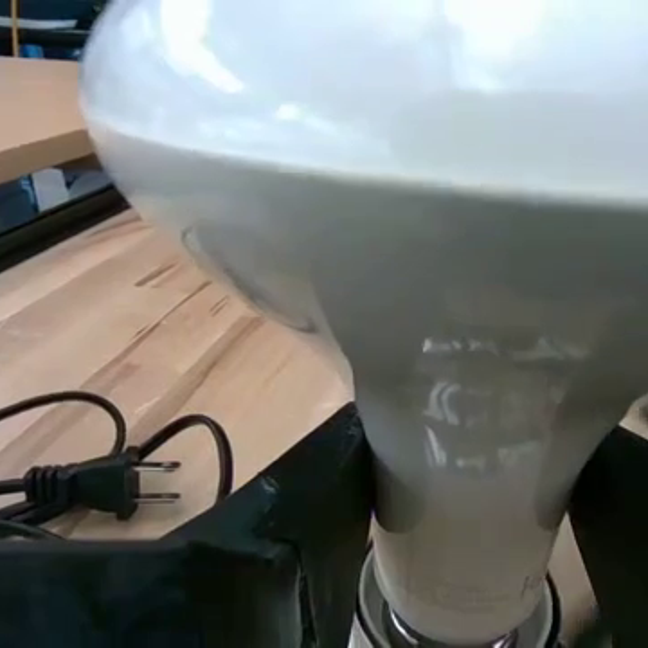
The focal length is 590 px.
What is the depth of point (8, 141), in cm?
59.5
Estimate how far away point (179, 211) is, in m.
0.062
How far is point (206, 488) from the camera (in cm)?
25.5
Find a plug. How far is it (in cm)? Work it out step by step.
Position in the image: (96, 485)
Edge pixels: (98, 458), (109, 512)
Apparent size = sqrt((109 - 98)^2 + (512 - 458)^2) = 55 px
Physical size: about 2.2 cm
Distance from the camera = focal length * physical size / apparent size = 590 * 2.2 / 55 = 23.6 cm
